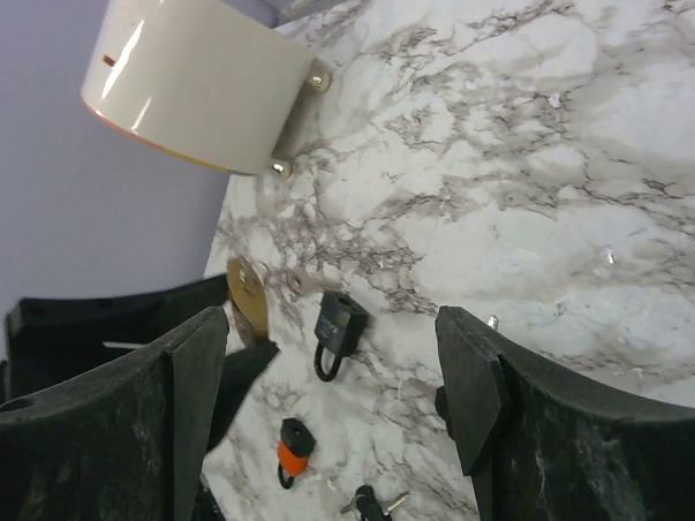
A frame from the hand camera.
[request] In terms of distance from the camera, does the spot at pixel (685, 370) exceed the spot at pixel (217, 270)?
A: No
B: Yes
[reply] A
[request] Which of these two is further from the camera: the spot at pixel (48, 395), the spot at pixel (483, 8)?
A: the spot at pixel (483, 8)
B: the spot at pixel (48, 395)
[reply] A
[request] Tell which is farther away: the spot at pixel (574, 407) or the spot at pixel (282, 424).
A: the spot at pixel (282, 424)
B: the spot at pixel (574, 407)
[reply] A
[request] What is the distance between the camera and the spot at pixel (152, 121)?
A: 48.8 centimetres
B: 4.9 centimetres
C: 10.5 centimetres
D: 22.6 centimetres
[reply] A
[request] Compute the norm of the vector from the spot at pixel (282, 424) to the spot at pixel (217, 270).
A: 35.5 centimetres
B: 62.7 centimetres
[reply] A
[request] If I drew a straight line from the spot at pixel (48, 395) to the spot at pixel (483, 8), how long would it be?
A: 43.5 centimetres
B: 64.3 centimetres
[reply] A
